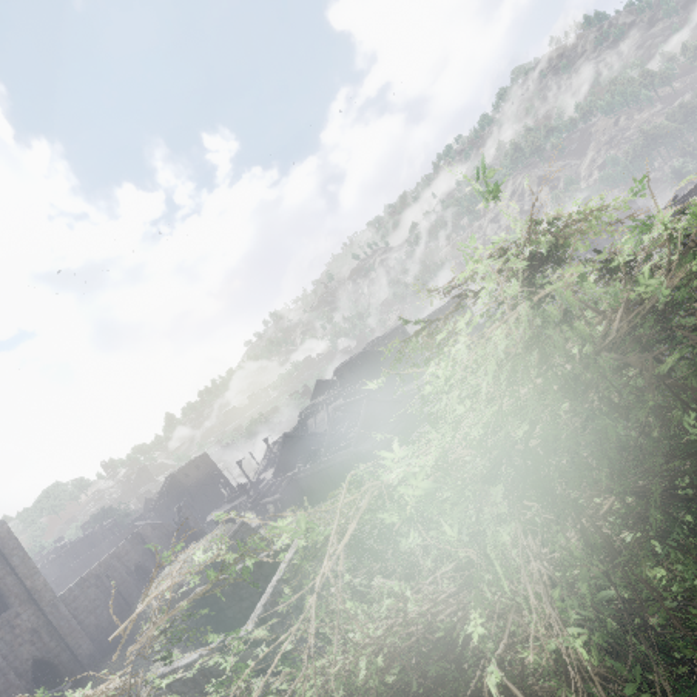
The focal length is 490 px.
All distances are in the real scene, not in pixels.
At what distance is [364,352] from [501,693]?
71.1 metres

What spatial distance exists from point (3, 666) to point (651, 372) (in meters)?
33.9

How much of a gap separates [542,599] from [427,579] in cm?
95

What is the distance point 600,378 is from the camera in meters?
1.32

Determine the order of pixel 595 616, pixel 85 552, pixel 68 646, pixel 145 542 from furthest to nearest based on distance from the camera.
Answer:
pixel 85 552 → pixel 145 542 → pixel 68 646 → pixel 595 616

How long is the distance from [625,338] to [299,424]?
64.7 metres

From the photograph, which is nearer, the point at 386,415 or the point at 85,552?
the point at 386,415

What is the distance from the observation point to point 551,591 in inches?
49.3

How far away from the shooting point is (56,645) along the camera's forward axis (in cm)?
2629

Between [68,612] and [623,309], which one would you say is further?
[68,612]

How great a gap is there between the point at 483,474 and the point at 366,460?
131ft

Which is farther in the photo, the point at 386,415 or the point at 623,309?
the point at 386,415

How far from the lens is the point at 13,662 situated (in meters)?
23.8

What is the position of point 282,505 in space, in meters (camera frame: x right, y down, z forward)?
(-6.88, 16.50, 49.13)

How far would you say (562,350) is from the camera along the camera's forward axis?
1.23 metres

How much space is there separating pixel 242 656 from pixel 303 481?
3340 cm

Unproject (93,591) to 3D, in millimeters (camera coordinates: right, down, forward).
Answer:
(-17426, 16681, 30420)

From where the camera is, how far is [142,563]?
35140 millimetres

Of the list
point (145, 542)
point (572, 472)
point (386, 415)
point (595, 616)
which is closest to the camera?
point (572, 472)

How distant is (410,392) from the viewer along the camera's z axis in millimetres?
62074

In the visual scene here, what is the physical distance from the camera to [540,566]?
1.32m

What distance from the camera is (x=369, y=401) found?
4291 cm

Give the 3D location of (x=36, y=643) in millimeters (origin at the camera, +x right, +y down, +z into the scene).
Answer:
(-18267, 17350, 25398)
